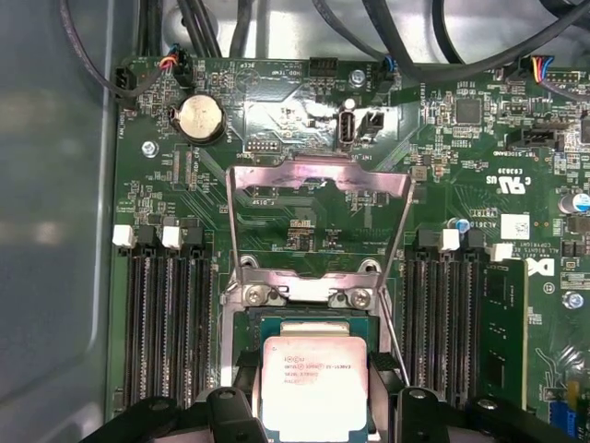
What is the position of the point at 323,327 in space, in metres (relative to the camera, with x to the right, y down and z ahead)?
(0.012, 0.042, 0.153)

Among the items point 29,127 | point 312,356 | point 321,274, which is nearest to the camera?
point 29,127

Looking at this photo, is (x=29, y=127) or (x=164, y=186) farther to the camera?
(x=164, y=186)

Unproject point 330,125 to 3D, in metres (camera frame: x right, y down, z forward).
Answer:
(0.017, -0.047, 0.170)

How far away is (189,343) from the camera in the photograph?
166mm

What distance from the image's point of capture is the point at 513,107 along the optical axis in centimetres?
17.0

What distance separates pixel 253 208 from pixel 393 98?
3.29 inches

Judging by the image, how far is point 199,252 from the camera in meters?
0.164

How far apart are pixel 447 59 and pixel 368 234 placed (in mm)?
96

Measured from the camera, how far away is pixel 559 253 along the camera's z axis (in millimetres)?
168

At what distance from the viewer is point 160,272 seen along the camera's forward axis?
165mm

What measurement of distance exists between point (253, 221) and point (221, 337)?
2.16 inches

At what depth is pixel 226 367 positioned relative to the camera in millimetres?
166

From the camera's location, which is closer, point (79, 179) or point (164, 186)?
point (79, 179)

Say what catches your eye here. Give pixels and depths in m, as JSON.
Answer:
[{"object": "green motherboard", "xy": [460, 165], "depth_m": 0.170}, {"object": "load plate", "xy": [318, 211], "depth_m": 0.169}, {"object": "cpu", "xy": [312, 382], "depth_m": 0.146}]

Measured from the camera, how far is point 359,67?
6.76 inches

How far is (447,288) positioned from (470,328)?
0.021 metres

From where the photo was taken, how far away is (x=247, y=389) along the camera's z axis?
114 millimetres
